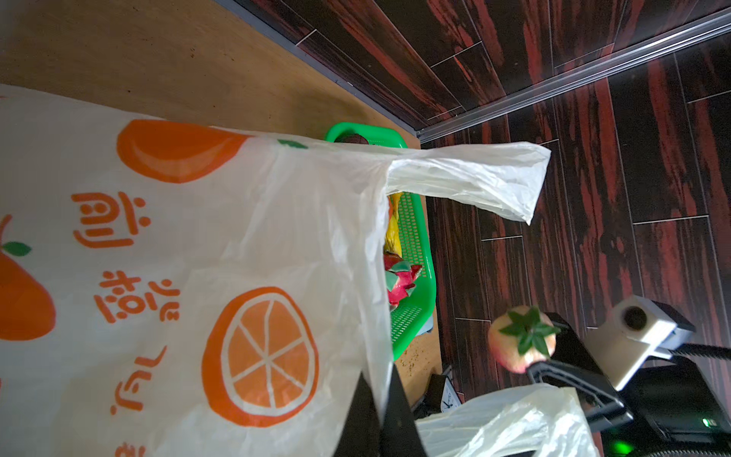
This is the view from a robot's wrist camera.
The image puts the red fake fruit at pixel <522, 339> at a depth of 235mm.
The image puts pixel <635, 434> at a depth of 277mm.
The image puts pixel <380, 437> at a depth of 62mm.
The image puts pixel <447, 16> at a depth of 438mm.
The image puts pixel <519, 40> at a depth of 509mm.
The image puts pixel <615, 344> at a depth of 258mm.
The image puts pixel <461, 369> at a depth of 807mm.
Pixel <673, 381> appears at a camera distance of 261mm.
